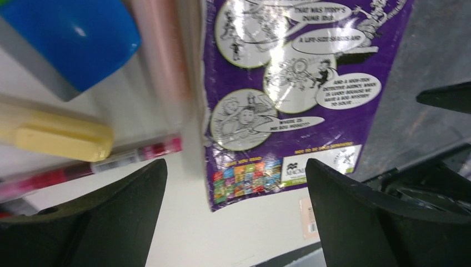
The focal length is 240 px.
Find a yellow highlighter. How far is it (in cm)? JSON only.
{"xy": [55, 136], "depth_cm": 12.9}
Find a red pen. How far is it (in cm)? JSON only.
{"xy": [111, 161], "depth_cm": 15.7}
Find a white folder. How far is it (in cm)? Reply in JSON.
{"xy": [222, 233], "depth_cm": 24.2}
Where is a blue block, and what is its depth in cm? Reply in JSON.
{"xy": [78, 39], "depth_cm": 10.7}
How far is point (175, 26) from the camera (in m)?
0.123
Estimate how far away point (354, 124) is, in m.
0.175
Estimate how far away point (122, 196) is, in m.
0.091
